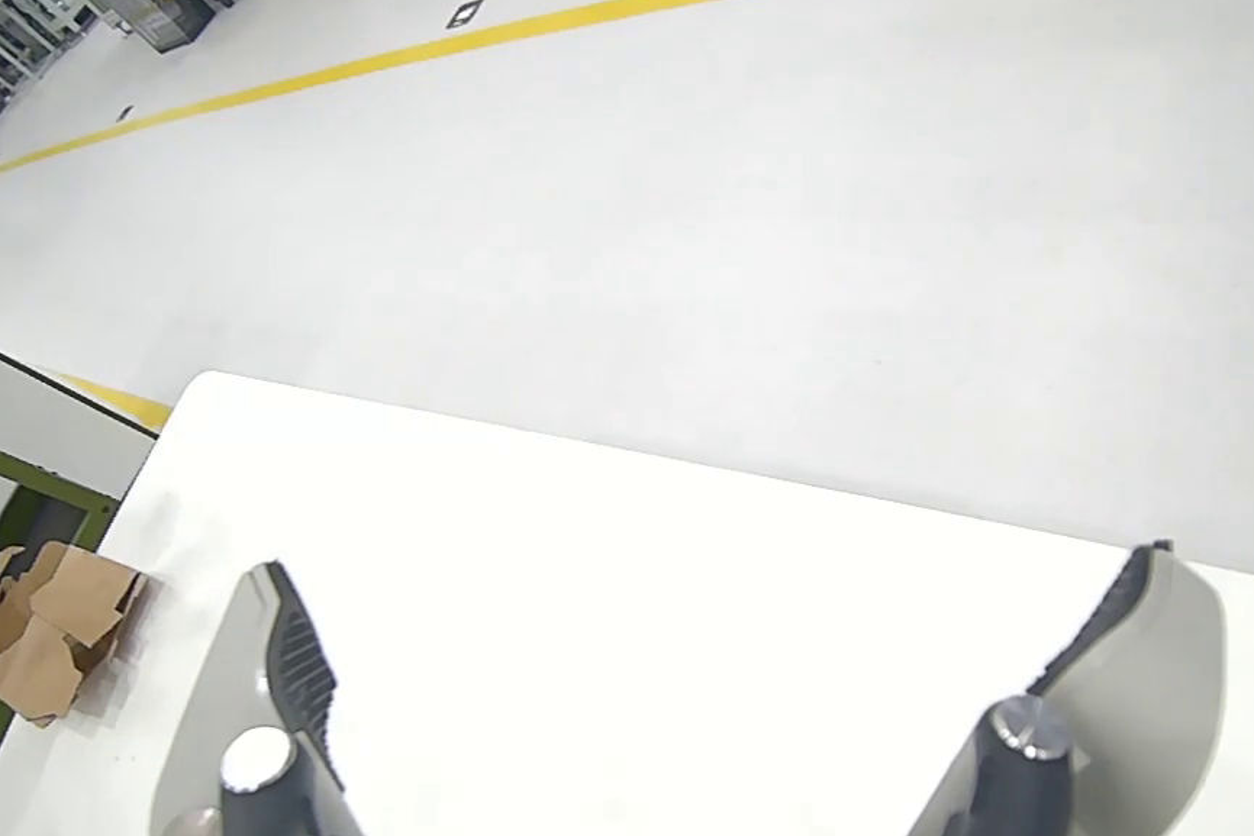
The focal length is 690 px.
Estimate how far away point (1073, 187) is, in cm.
107.5
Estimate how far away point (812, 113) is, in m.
1.394
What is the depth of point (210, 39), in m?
3.286
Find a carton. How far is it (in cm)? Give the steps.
Position in the image: (29, 635)
Endpoints: (10, 705), (72, 546)
Size in pixels = sqrt((72 - 10)**2 + (705 - 546)**2) = 171 px
Actual size ~ 15.3 cm
Distance from the camera = focal length * actual size / size in pixels = 690 * 15.3 / 171 = 61.7 cm
